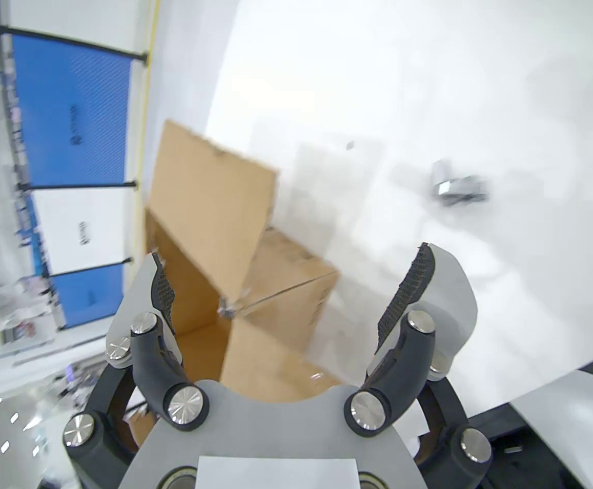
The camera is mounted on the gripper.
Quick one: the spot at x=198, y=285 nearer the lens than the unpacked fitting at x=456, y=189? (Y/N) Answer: N.
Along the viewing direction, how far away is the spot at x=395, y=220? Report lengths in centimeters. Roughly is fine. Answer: 26 centimeters.
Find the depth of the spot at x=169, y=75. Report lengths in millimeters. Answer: 1919 millimeters.
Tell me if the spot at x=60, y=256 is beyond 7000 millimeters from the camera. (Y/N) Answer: N.
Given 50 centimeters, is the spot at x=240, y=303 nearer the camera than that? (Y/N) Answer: Y.
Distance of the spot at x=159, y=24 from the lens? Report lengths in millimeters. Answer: 1917 millimeters.
